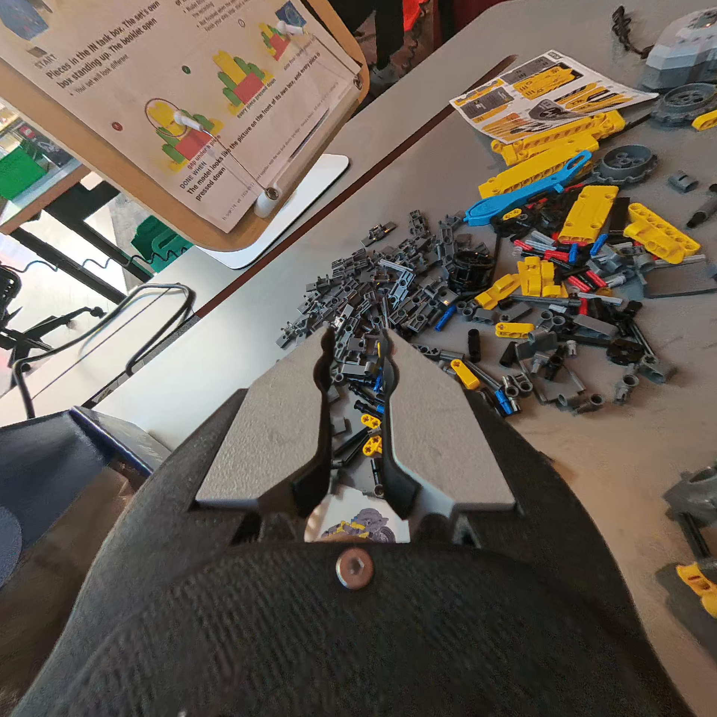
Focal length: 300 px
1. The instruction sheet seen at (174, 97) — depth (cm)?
The estimated depth of the instruction sheet seen at (174, 97) from the camera is 25.5 cm.
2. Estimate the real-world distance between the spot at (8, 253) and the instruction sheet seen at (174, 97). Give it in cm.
Taking depth into account, the spot at (8, 253) and the instruction sheet seen at (174, 97) are 388.4 cm apart.
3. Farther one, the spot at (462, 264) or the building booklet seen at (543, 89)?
Of the spot at (462, 264) and the building booklet seen at (543, 89), the one sitting further away is the building booklet seen at (543, 89).
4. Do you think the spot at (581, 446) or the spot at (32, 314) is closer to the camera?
Of the spot at (581, 446) and the spot at (32, 314), the one in front from the camera's view is the spot at (581, 446).
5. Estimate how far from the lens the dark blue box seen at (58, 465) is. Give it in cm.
The dark blue box seen at (58, 465) is at a depth of 16.0 cm.
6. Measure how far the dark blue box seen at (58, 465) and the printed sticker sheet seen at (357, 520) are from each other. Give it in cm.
The real-world distance between the dark blue box seen at (58, 465) and the printed sticker sheet seen at (357, 520) is approximately 16.7 cm.
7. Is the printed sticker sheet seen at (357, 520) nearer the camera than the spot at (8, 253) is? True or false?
true
